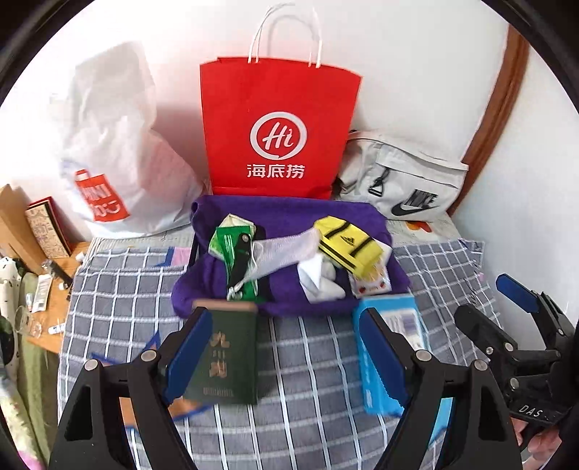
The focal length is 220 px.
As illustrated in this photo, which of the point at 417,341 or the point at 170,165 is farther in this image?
the point at 170,165

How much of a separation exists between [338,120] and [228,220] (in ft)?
0.780

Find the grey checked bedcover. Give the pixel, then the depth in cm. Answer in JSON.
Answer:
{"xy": [119, 289], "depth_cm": 28.6}

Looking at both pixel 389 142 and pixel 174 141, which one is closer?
pixel 389 142

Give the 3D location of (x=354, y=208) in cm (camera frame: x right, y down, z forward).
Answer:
(13.4, -8.5, 41.9)

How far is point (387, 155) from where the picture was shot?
36.0cm

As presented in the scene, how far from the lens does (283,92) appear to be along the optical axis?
0.812 feet

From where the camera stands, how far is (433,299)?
34.6 centimetres

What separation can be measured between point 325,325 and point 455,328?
0.264 m

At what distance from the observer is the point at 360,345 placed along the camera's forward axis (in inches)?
10.94

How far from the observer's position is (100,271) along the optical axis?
11.40 inches

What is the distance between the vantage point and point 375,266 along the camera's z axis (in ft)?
1.071

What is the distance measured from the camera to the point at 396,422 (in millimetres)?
217

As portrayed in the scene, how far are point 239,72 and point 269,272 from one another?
0.282m

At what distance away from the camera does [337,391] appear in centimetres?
25.0

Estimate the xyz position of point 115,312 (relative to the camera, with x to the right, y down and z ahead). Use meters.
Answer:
(-0.266, 0.096, 0.264)

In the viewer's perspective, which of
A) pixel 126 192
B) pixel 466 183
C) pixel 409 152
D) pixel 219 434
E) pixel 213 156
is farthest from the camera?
pixel 466 183

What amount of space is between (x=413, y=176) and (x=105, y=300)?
60.8 cm

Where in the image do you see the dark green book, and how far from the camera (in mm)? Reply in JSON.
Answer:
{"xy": [224, 356], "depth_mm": 209}
